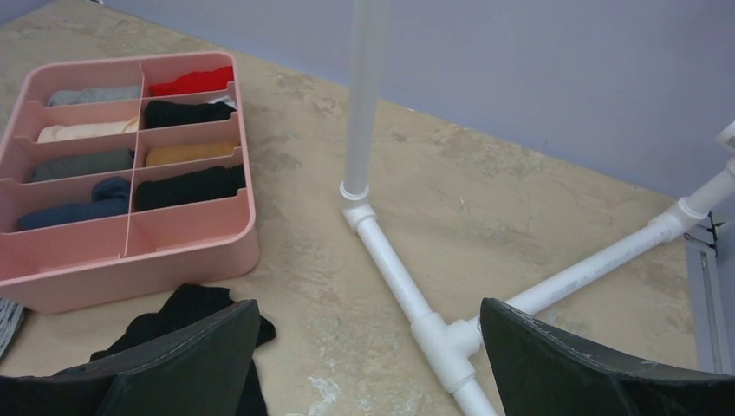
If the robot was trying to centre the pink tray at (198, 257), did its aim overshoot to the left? no
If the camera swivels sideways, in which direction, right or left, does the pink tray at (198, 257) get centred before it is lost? left
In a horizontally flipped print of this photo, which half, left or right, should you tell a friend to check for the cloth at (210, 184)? right
